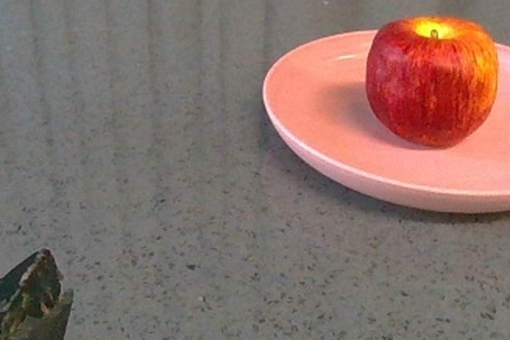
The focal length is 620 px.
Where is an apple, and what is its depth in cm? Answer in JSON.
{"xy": [432, 67], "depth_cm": 31.3}
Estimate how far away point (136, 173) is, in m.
0.34
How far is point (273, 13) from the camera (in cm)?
56.4
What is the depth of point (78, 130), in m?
0.38
